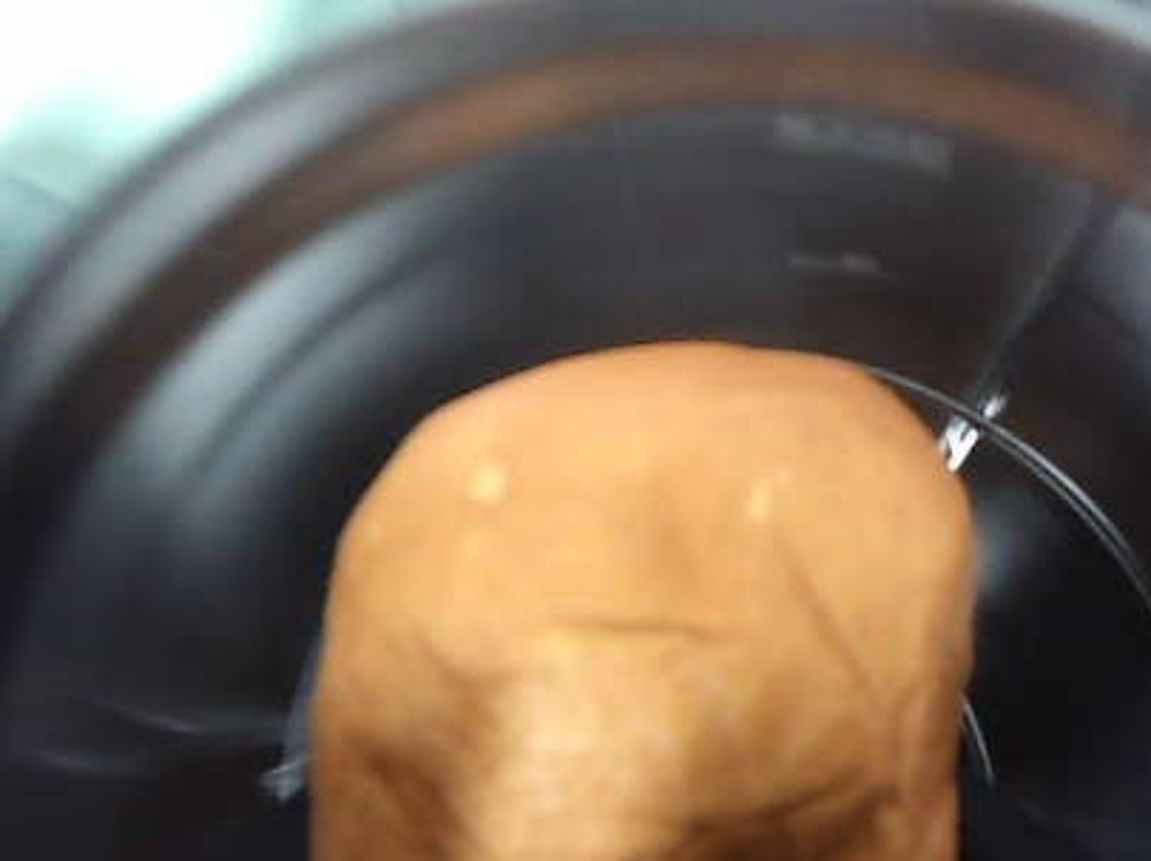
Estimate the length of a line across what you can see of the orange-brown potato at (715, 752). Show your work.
Actual size: about 4.2 cm
Endpoints: (310, 747), (958, 755)
Size in the image = sqrt((958 - 310)^2 + (755 - 747)^2) = 648 px
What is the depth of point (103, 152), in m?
0.160
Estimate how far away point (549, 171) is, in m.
0.113
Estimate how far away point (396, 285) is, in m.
0.119
